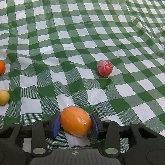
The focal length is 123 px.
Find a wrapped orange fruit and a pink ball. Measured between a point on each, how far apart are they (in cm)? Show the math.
Wrapped orange fruit: pixel (76, 121), depth ≈ 11.7 cm
Pink ball: pixel (105, 68), depth ≈ 22.3 cm
Difference across the image ≈ 8.7 cm
Depth difference = 22.3 - 11.7 = 10.6 cm
Distance = √(difference across the image² + depth difference²) = √(8.7² + 10.6²) = 13.7 cm
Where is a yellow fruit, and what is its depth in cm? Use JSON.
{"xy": [2, 97], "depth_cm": 16.1}
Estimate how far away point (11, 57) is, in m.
0.248
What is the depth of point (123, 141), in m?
0.118
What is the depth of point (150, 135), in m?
0.069
